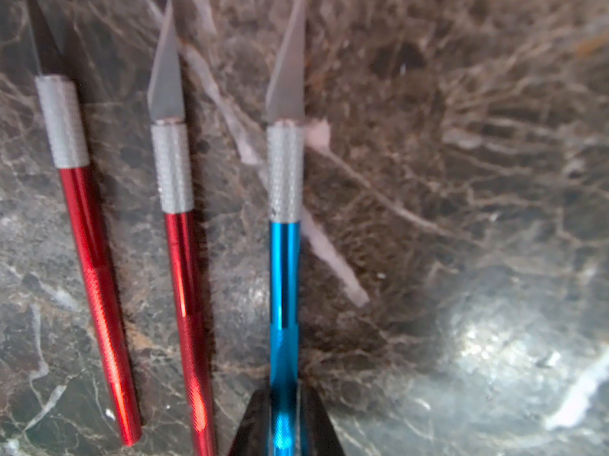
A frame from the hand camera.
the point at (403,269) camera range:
3.1 in
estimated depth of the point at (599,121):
2.5 in
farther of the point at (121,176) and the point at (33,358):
The point at (33,358)
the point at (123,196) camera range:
3.4 in
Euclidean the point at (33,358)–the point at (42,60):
4.2 in
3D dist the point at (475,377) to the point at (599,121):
2.3 in
